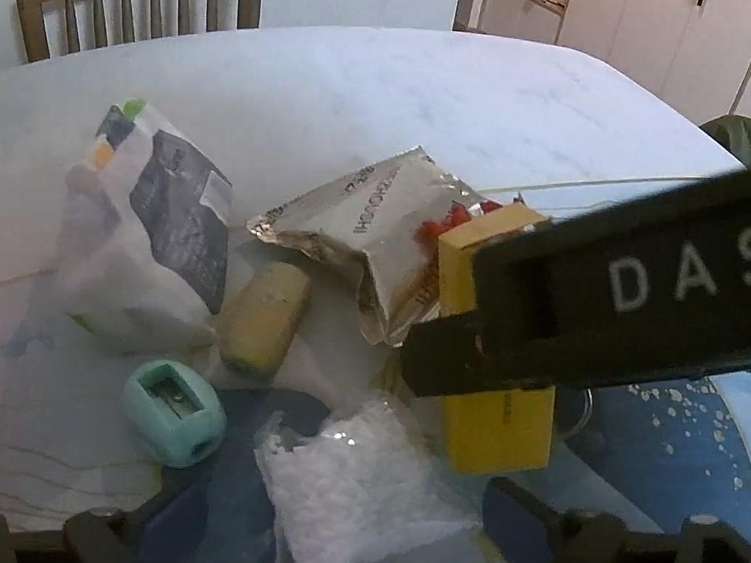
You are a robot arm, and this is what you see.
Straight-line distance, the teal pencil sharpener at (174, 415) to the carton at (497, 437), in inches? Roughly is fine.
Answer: 4 in
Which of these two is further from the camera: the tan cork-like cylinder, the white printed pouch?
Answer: the tan cork-like cylinder
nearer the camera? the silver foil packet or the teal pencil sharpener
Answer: the teal pencil sharpener
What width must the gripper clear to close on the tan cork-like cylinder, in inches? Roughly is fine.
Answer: 1 in
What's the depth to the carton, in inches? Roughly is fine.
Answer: 6 in
